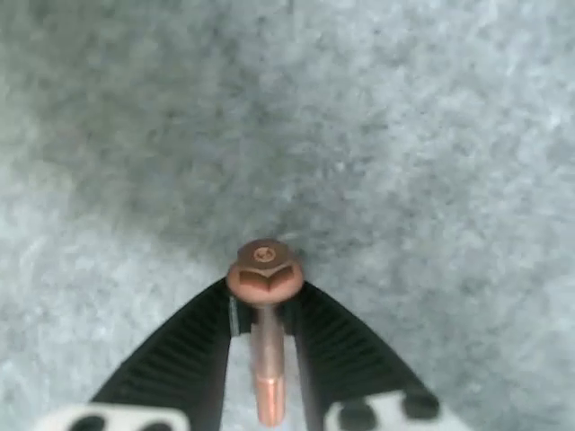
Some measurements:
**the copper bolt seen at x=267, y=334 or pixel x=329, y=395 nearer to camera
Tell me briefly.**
Going with pixel x=329, y=395.

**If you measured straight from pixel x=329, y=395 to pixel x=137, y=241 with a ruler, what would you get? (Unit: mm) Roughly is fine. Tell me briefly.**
Best guess: 76 mm.

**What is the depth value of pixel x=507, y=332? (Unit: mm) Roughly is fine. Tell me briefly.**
Around 137 mm.

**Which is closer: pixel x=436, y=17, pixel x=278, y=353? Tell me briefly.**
Closer: pixel x=436, y=17

